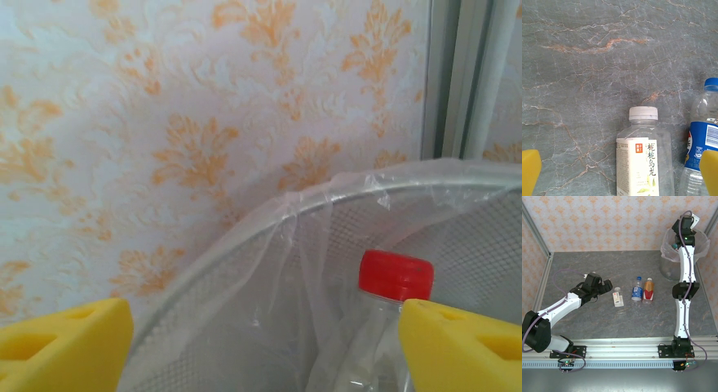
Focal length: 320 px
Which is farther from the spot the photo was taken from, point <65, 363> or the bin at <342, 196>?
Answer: bin at <342, 196>
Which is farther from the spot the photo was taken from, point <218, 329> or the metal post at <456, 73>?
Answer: metal post at <456, 73>
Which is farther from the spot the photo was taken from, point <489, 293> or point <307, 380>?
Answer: point <307, 380>
